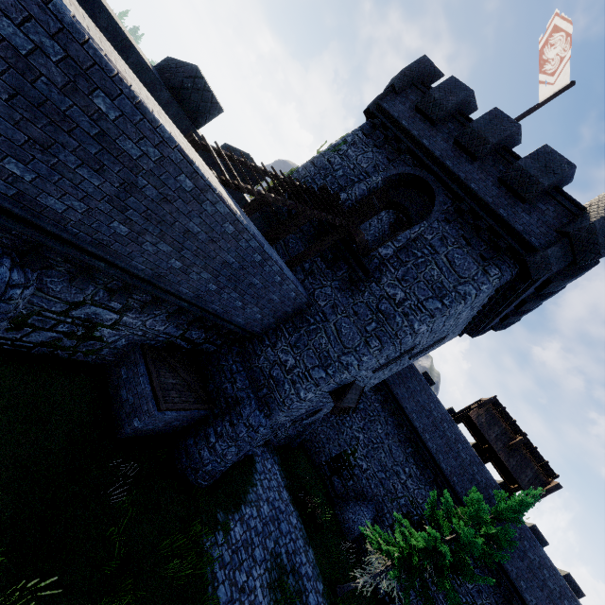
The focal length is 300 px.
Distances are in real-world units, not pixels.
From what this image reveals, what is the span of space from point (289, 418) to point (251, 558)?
199 inches

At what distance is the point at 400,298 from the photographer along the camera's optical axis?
37.8 feet

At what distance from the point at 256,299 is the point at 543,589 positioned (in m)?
24.0

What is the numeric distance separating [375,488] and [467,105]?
933 inches

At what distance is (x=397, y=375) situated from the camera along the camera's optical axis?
23391mm

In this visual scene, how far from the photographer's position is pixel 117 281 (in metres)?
7.27

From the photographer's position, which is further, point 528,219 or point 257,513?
point 257,513

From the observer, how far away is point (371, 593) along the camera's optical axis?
19047 mm

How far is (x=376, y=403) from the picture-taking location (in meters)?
23.7

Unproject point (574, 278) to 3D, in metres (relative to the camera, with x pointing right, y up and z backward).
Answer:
(10.49, 0.93, -11.67)

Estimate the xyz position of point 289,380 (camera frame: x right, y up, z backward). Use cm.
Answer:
(-50, -303, -1175)

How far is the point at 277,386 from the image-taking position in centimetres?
1182

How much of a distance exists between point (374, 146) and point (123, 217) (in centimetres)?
1223

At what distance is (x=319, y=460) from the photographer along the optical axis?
928 inches

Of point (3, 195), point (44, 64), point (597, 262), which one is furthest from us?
point (597, 262)

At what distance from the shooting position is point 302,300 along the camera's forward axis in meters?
11.7

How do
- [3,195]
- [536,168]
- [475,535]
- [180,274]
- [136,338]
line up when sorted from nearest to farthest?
1. [3,195]
2. [180,274]
3. [136,338]
4. [536,168]
5. [475,535]

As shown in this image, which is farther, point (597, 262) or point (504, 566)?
point (504, 566)

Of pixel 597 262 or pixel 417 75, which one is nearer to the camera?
pixel 597 262

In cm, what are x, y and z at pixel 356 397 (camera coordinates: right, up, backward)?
(305, -533, -1698)

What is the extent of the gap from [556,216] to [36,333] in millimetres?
15915

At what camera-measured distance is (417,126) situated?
518 inches

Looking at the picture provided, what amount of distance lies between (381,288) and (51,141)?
1024 cm
